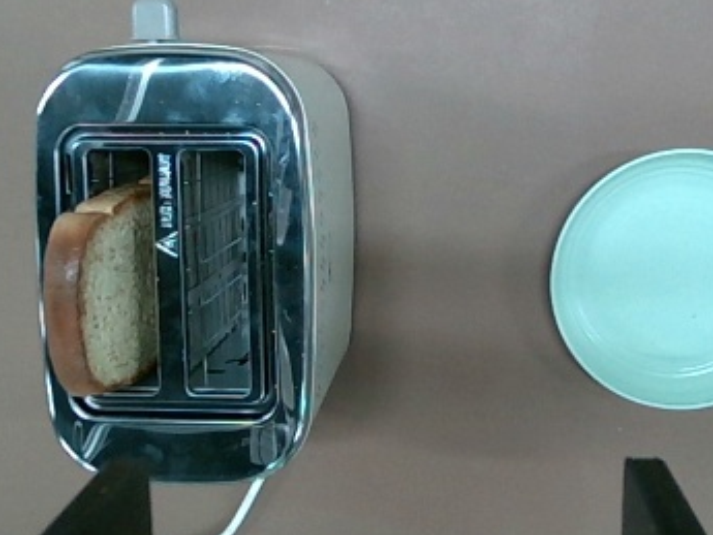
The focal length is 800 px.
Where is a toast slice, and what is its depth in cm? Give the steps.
Position in the image: (100, 308)
Edges: (95, 197), (103, 391)
Size in the image = √((103 - 95)² + (391 - 197)²) = 194 px
True size ≈ 10.2 cm
Distance from the camera = focal length × true size / size in the image = 800 × 10.2 / 194 = 42.1 cm
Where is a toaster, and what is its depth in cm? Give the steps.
Position in the image: (238, 133)
Edges: (194, 44), (194, 480)
Size in the image = 480 - 44 = 436 px
True size ≈ 24.5 cm
Distance from the camera = focal length × true size / size in the image = 800 × 24.5 / 436 = 45.0 cm
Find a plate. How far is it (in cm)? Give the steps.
Position in the image: (685, 277)
Edges: (684, 149), (684, 407)
Size in the image = 407 - 149 = 258 px
True size ≈ 19.7 cm
Distance from the camera = focal length × true size / size in the image = 800 × 19.7 / 258 = 61.1 cm
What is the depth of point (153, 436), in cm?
45.1
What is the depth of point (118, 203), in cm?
43.0
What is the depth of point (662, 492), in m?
0.132
